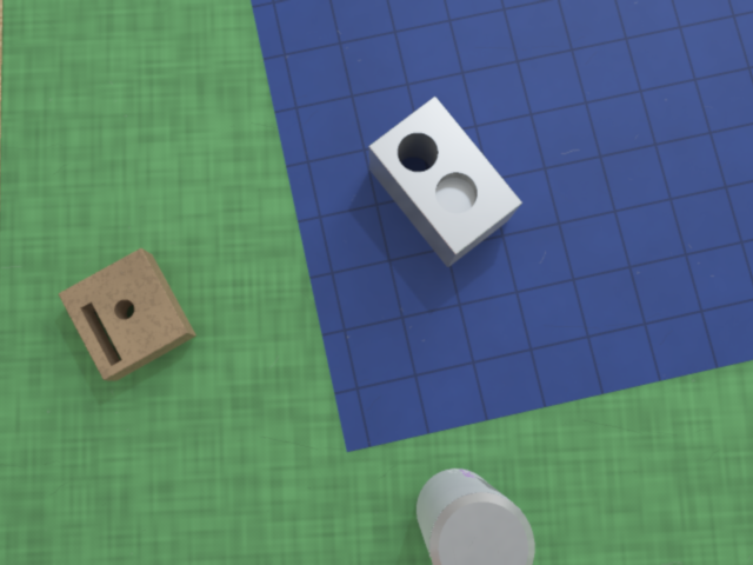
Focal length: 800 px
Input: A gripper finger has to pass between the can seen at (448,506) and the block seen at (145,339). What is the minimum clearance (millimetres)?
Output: about 183 mm
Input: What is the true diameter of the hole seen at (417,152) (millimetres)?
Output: about 26 mm
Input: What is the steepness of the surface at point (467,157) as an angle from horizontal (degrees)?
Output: about 0 deg
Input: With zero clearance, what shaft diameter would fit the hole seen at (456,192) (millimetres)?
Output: about 27 mm
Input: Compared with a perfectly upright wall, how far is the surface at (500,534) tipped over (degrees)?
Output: about 90 deg
